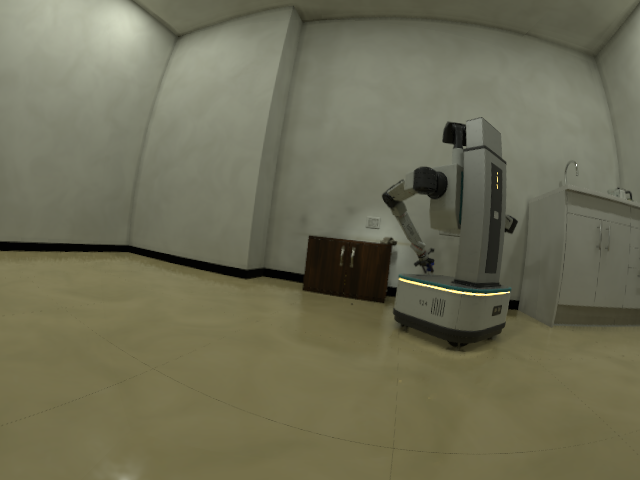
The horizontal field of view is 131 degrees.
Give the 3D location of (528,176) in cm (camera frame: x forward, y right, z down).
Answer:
(185.6, 174.3, -53.1)

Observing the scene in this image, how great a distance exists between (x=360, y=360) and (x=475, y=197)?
0.82 m

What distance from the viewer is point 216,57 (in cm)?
238.7

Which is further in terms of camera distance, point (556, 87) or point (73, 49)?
point (556, 87)

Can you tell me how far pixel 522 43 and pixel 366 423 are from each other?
3350 millimetres

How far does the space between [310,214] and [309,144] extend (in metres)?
0.63

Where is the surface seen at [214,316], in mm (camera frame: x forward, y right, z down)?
(1124, -455, 330)

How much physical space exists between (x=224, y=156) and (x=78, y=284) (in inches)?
62.79

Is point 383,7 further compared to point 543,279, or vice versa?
point 383,7

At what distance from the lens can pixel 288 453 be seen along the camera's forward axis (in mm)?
394

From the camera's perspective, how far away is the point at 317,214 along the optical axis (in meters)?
2.34

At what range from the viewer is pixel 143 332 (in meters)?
0.79

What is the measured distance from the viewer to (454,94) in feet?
6.69

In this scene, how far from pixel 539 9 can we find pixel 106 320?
12.391ft

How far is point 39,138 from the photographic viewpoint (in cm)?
139.8

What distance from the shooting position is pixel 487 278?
108.1cm

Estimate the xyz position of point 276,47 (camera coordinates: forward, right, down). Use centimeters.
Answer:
(219.3, -41.0, -181.2)

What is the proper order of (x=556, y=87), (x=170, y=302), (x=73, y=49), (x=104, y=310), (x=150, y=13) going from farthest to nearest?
1. (x=150, y=13)
2. (x=556, y=87)
3. (x=73, y=49)
4. (x=170, y=302)
5. (x=104, y=310)

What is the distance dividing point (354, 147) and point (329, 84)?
0.71 metres

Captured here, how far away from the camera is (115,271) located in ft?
5.18

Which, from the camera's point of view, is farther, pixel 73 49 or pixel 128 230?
pixel 128 230

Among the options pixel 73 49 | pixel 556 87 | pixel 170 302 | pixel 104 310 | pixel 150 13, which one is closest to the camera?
pixel 104 310

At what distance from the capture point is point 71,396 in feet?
1.15
